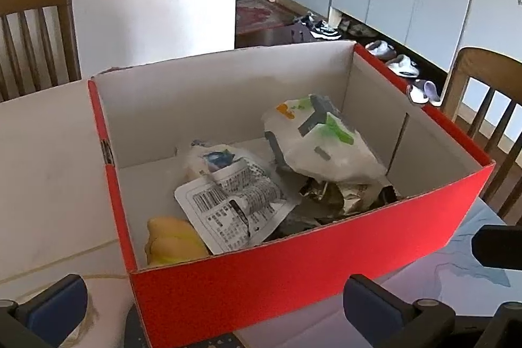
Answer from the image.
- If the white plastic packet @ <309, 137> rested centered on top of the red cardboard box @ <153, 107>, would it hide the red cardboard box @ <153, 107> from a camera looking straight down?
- no
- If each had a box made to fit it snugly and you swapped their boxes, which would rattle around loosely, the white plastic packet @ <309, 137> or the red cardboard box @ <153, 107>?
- the white plastic packet
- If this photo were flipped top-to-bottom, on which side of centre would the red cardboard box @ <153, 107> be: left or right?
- left
